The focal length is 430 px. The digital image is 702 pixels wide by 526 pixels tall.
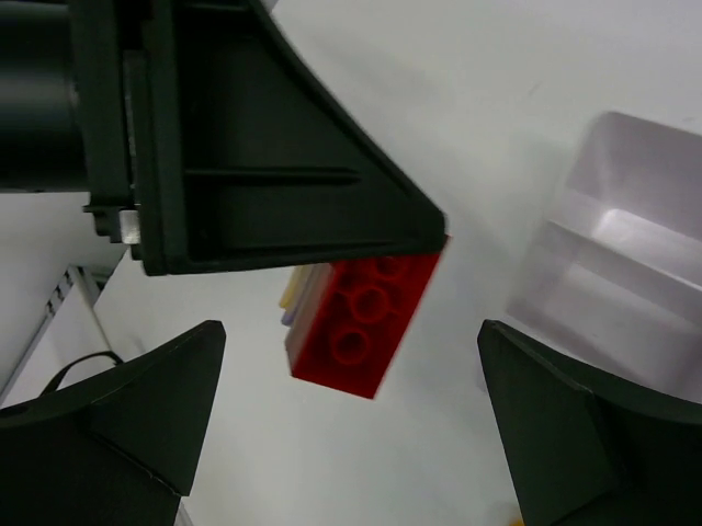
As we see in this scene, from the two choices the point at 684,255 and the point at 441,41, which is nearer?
the point at 684,255

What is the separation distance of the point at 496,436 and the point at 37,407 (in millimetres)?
288

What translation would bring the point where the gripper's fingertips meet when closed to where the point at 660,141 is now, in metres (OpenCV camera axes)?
(0.127, -0.074, 0.027)

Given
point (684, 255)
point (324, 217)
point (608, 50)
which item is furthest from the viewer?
point (608, 50)

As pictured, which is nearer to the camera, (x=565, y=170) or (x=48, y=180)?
(x=48, y=180)

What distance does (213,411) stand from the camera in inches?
17.64

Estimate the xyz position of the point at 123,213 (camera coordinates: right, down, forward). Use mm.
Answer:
(-60, -14, 110)

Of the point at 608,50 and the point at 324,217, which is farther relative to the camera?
the point at 608,50

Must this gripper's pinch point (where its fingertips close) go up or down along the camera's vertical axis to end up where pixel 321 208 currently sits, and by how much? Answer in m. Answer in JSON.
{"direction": "up", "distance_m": 0.038}

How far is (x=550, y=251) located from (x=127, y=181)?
0.656ft

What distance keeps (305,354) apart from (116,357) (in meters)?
0.49

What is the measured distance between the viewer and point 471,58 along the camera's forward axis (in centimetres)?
36.0

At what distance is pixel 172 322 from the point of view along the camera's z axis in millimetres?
507

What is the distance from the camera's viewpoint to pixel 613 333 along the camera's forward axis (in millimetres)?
273

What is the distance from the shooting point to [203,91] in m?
0.11

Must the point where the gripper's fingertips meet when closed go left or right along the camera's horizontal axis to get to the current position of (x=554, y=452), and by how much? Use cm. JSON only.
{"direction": "right", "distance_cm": 4.6}

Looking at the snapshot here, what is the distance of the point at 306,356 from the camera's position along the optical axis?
142mm

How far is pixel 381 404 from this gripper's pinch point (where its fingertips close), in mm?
222

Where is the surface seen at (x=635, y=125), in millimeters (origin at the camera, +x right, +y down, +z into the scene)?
(112, -58, 173)

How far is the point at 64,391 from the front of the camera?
0.285 feet

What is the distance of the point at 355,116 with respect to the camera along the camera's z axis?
41.5 cm

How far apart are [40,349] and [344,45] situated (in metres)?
0.62

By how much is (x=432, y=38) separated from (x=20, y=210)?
1.848 ft

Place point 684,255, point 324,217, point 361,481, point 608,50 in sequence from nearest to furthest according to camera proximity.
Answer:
point 324,217 < point 684,255 < point 608,50 < point 361,481

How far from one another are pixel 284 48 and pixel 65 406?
3.61 inches

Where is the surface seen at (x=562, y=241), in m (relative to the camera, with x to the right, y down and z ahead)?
(0.107, -0.014, 0.226)

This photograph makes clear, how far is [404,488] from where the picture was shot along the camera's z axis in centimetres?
32.9
